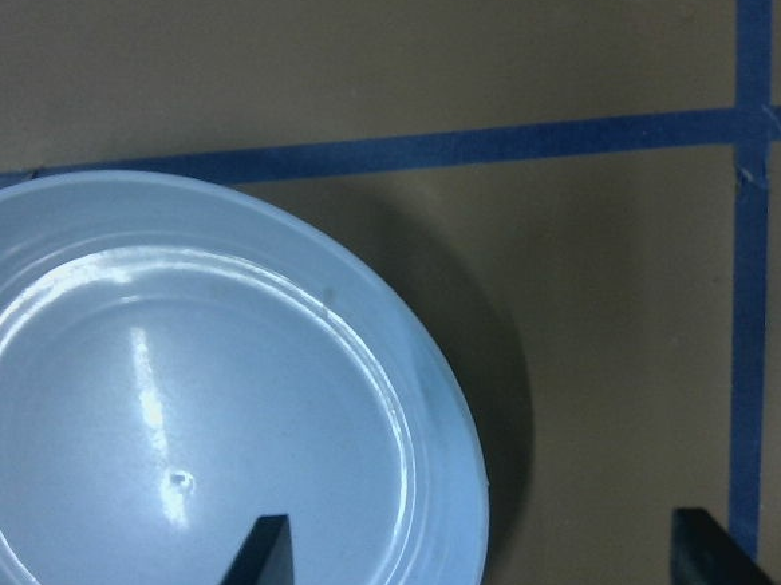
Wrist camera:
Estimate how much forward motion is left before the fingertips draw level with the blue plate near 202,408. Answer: 4.1 cm
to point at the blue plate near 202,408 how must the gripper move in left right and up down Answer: 8.5 cm to the left / 1.9 cm up
